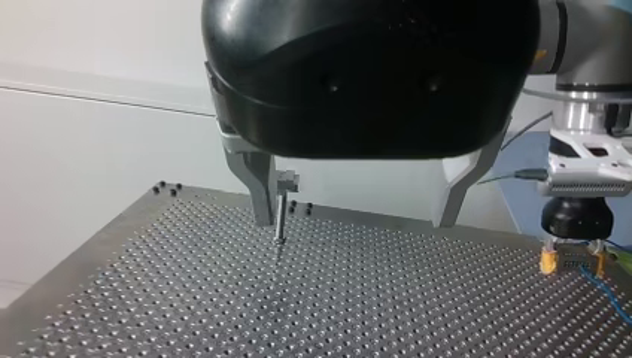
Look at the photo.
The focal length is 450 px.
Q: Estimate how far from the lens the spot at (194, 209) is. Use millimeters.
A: 752 millimetres
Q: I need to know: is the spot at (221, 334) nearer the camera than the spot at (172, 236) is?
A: yes
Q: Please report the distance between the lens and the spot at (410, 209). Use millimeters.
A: 1301 millimetres
